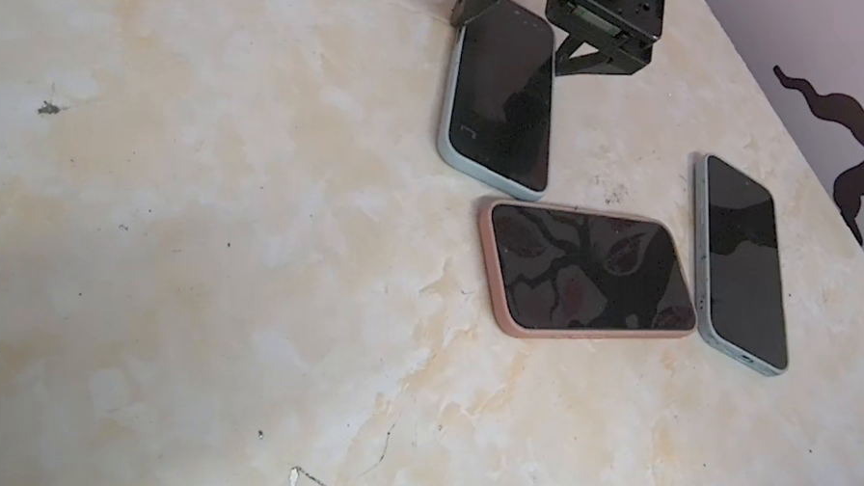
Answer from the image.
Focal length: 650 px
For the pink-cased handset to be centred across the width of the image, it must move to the left.
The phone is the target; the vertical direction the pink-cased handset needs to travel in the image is up.
